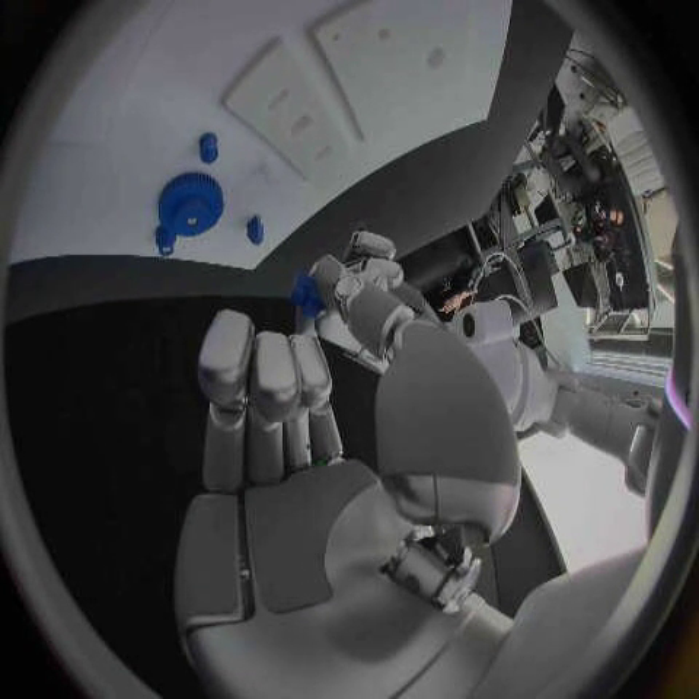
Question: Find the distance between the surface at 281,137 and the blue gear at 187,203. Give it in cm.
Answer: My estimate is 8.9cm.

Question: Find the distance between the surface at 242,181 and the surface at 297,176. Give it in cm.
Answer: My estimate is 5.8cm.

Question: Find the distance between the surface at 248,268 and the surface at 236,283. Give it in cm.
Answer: My estimate is 5.3cm.

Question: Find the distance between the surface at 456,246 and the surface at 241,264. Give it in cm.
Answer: My estimate is 135.8cm.

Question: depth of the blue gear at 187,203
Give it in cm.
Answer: About 11.5cm.

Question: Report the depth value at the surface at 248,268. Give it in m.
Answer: 0.296m or so.

